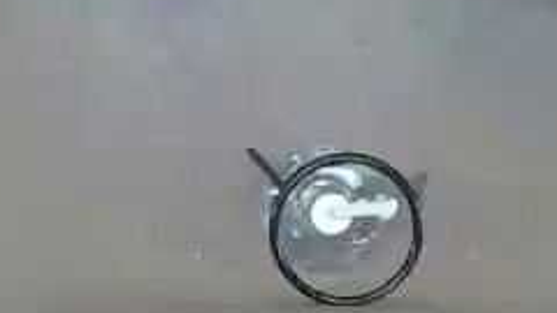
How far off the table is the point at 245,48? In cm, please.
0.0 centimetres
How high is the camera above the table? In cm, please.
59.7 centimetres
